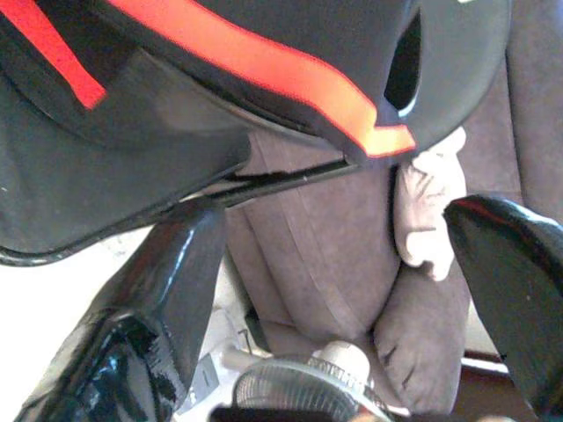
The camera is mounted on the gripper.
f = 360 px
Input: What's the depth of point (398, 194) in this frame (centimetres)? Format: JSON
Output: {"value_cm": 84.9}
Input: What's the depth of point (496, 274) in this frame (centimetres)? Format: JSON
Output: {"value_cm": 8.2}
Input: What's the depth of point (523, 86) in this frame (centimetres)? Format: JSON
Output: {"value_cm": 96.2}
